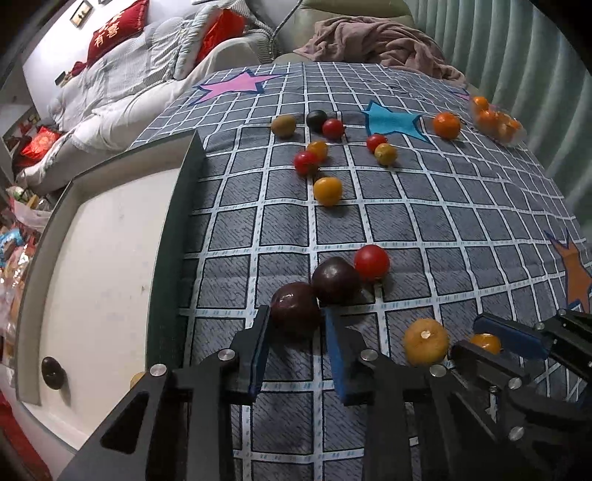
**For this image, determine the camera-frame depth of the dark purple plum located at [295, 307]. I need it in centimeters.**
11cm

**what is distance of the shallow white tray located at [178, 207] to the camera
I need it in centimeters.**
15cm

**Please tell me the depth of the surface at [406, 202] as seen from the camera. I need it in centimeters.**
17cm

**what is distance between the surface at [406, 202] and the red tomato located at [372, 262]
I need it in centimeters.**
8cm

